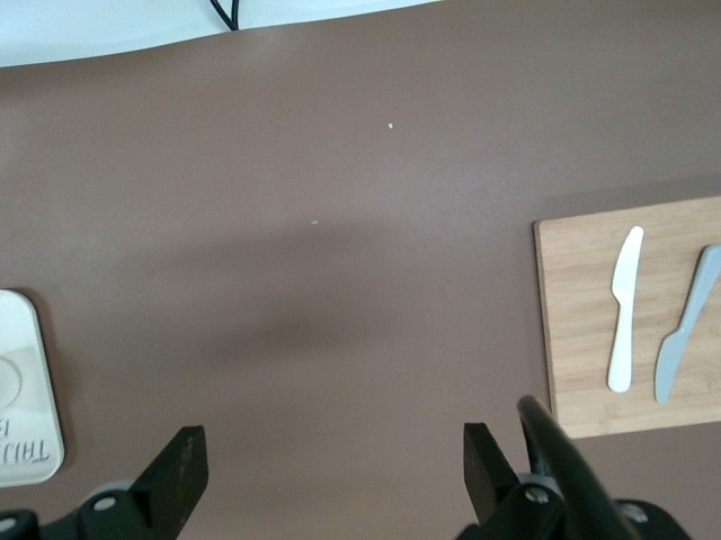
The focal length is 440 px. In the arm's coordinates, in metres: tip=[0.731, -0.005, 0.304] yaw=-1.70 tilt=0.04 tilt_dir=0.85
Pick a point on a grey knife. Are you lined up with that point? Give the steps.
Grey knife: at (681, 326)
Going straight down, the gripper lands at: (360, 301)
Gap right in the picture ~ 0.332 m
Gap up in the picture ~ -0.027 m
Picture right, in the arm's axes = (cos(yaw), sin(yaw)) = (cos(-1.70), sin(-1.70)) = (-0.129, -0.992)
Picture up, in the arm's axes = (-sin(yaw), cos(yaw)) = (0.992, -0.129)
Move = gap right * picture right + gap up * picture up = 0.332 * (-0.129, -0.992) + (-0.027) * (0.992, -0.129) = (-0.070, -0.326) m
Goal = tip + move = (0.731, -0.005) + (-0.070, -0.326) = (0.661, -0.331) m
Distance to move = sqrt((-0.070)**2 + (-0.326)**2) = 0.333 m
Lined up (within 0.02 m)? 0.333 >= 0.02, so no
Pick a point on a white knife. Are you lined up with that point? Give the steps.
White knife: at (623, 309)
Going straight down, the gripper lands at: (360, 301)
Gap right in the picture ~ 0.271 m
Gap up in the picture ~ -0.009 m
Picture right, in the arm's axes = (cos(yaw), sin(yaw)) = (cos(-1.70), sin(-1.70)) = (-0.129, -0.992)
Picture up, in the arm's axes = (-sin(yaw), cos(yaw)) = (0.992, -0.129)
Move = gap right * picture right + gap up * picture up = 0.271 * (-0.129, -0.992) + (-0.009) * (0.992, -0.129) = (-0.044, -0.268) m
Goal = tip + move = (0.731, -0.005) + (-0.044, -0.268) = (0.687, -0.273) m
Distance to move = sqrt((-0.044)**2 + (-0.268)**2) = 0.272 m
Lined up (within 0.02 m)? 0.272 >= 0.02, so no
